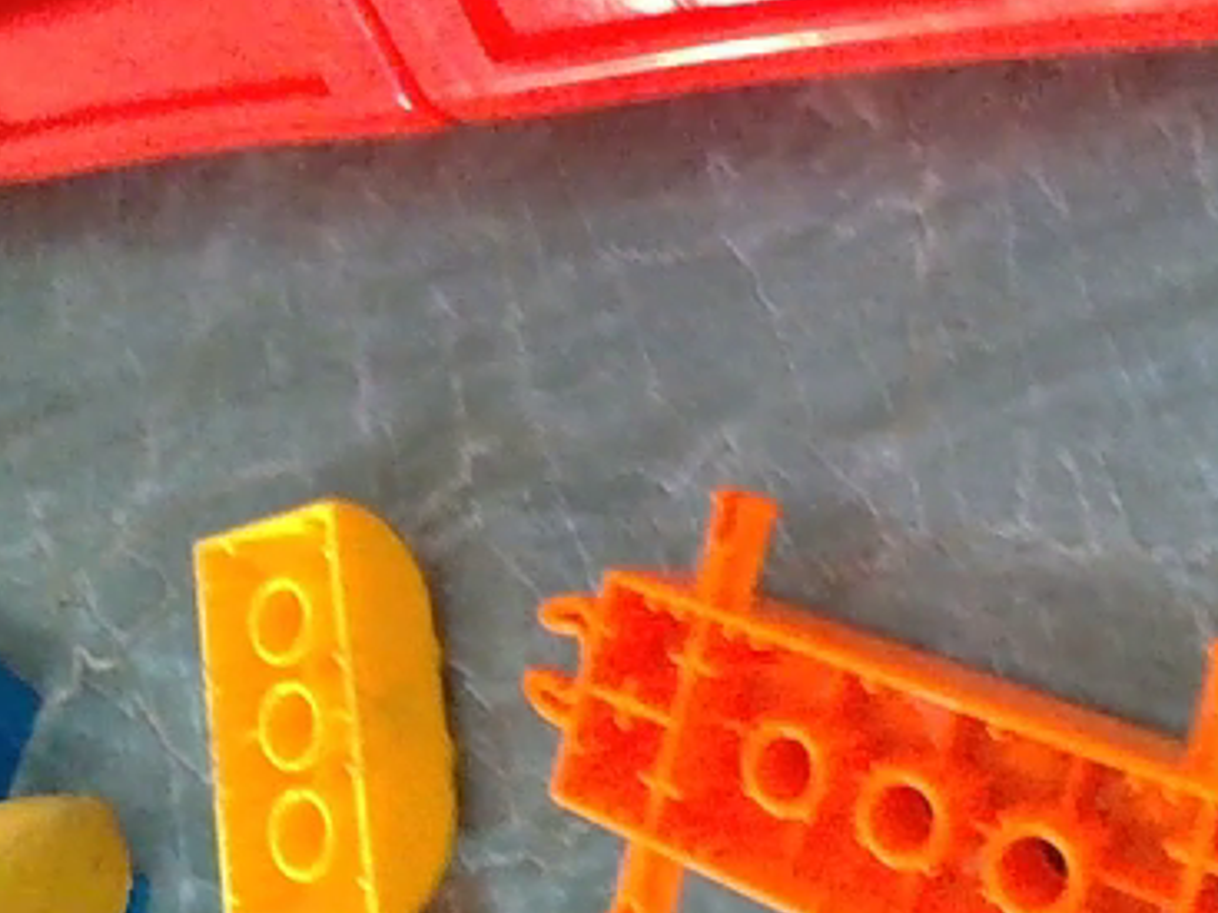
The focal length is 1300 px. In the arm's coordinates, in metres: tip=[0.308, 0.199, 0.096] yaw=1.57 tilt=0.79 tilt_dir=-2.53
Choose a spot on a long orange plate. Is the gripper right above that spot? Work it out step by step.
Long orange plate: at (977, 834)
Where the gripper would land: (1064, 763)
Offset right in the picture: about -0.010 m
Offset up in the picture: about -0.008 m
Picture right, in the arm's axes = (cos(yaw), sin(yaw)) = (cos(1.57), sin(1.57)) = (0.001, 1.000)
Picture up, in the arm's axes = (-sin(yaw), cos(yaw)) = (-1.000, 0.001)
Move = offset right * picture right + offset up * picture up = -0.010 * (0.001, 1.000) + (-0.008) * (-1.000, 0.001) = (0.008, -0.010) m
Goal = tip + move = (0.308, 0.199) + (0.008, -0.010) = (0.316, 0.189) m
Distance to move = sqrt(0.008^2 + (-0.010)^2) = 0.013 m
Lined up (within 0.02 m)? 0.013 < 0.02, so yes
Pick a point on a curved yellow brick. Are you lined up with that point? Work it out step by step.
Curved yellow brick: at (316, 715)
Where the gripper would land: (1064, 763)
Offset right in the picture: about -0.112 m
Offset up in the picture: about 0.001 m
Picture right, in the arm's axes = (cos(yaw), sin(yaw)) = (cos(1.57), sin(1.57)) = (0.001, 1.000)
Picture up, in the arm's axes = (-sin(yaw), cos(yaw)) = (-1.000, 0.001)
Move = offset right * picture right + offset up * picture up = -0.112 * (0.001, 1.000) + 0.001 * (-1.000, 0.001) = (-0.001, -0.112) m
Goal = tip + move = (0.308, 0.199) + (-0.001, -0.112) = (0.307, 0.087) m
Distance to move = sqrt((-0.001)^2 + (-0.112)^2) = 0.112 m
Lined up (within 0.02 m)? 0.112 >= 0.02, so no
